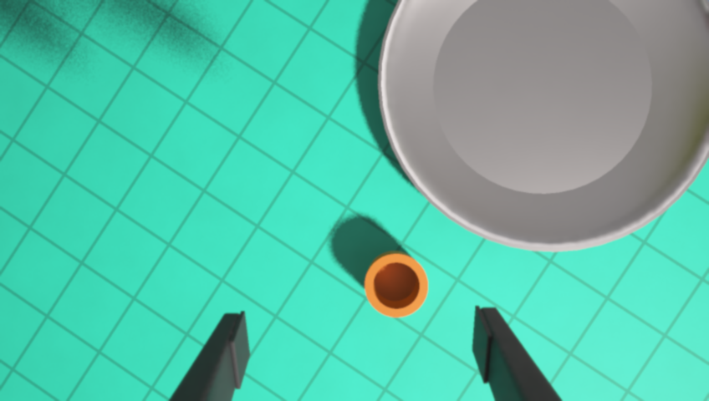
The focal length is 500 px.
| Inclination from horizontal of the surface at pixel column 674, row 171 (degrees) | 28 |
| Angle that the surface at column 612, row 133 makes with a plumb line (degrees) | 90 |
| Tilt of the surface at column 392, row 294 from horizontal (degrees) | 0 |
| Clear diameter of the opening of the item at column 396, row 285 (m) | 0.025 |
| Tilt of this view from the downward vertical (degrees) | 2 |
